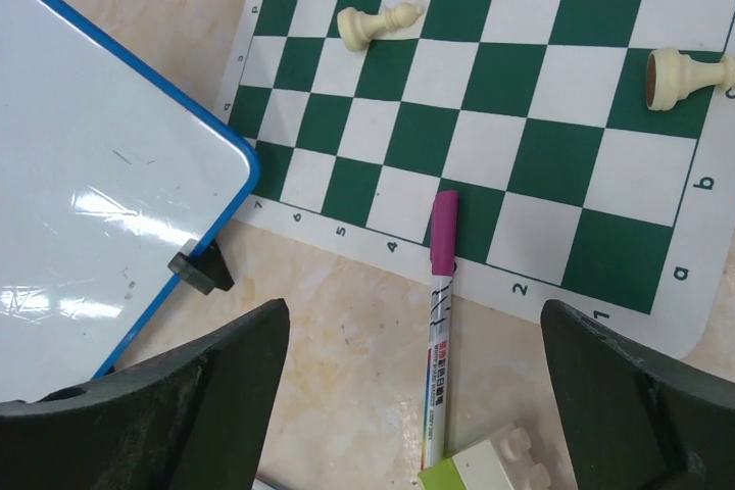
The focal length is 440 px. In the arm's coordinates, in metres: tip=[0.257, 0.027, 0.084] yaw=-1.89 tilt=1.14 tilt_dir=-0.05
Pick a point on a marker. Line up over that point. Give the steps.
Marker: pixel (443, 239)
Spot straight below the gripper: (491, 316)
Offset right in the picture ≈ -0.020 m
Offset up in the picture ≈ 0.038 m
Picture right, in the arm's axes = (cos(yaw), sin(yaw)) = (cos(-1.89), sin(-1.89)) = (-0.314, -0.949)
Picture up, in the arm's axes = (-sin(yaw), cos(yaw)) = (0.949, -0.314)
Move = offset right * picture right + offset up * picture up = -0.020 * (-0.314, -0.949) + 0.038 * (0.949, -0.314) = (0.042, 0.007) m
Goal = tip + move = (0.257, 0.027) + (0.042, 0.007) = (0.299, 0.034) m
Distance to move = sqrt(0.042^2 + 0.007^2) = 0.043 m
Lined up before moving (within 0.02 m)? 0.043 >= 0.02, so no
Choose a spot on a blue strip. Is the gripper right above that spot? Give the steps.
Blue strip: pixel (94, 35)
Spot straight below the gripper: (491, 316)
Offset right in the picture ≈ -0.174 m
Offset up in the picture ≈ 0.143 m
Picture right, in the arm's axes = (cos(yaw), sin(yaw)) = (cos(-1.89), sin(-1.89)) = (-0.314, -0.949)
Picture up, in the arm's axes = (-sin(yaw), cos(yaw)) = (0.949, -0.314)
Move = offset right * picture right + offset up * picture up = -0.174 * (-0.314, -0.949) + 0.143 * (0.949, -0.314) = (0.190, 0.120) m
Goal = tip + move = (0.257, 0.027) + (0.190, 0.120) = (0.447, 0.147) m
Distance to move = sqrt(0.190^2 + 0.120^2) = 0.225 m
Lined up (within 0.02 m)? 0.225 >= 0.02, so no
